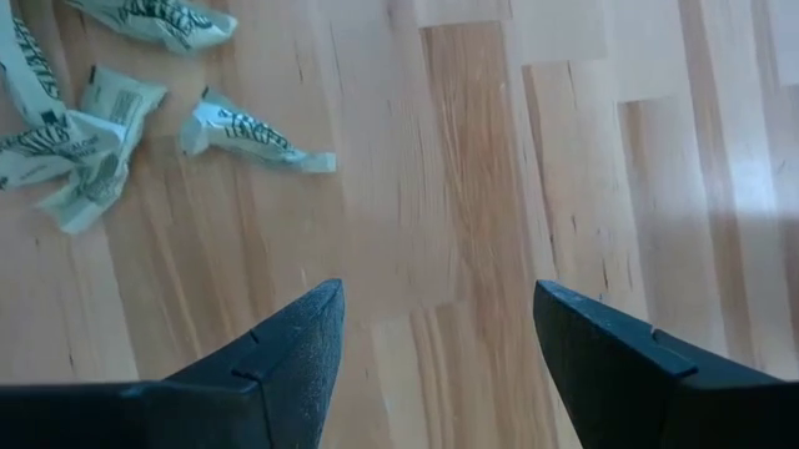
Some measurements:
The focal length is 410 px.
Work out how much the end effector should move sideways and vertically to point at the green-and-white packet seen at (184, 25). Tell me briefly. 8.6cm left and 7.2cm up, roughly.
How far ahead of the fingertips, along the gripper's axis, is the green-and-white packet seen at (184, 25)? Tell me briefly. About 5.7cm.
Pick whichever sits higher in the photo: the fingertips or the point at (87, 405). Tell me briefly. The fingertips are higher in the photo.
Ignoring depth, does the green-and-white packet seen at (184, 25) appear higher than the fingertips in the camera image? Yes.
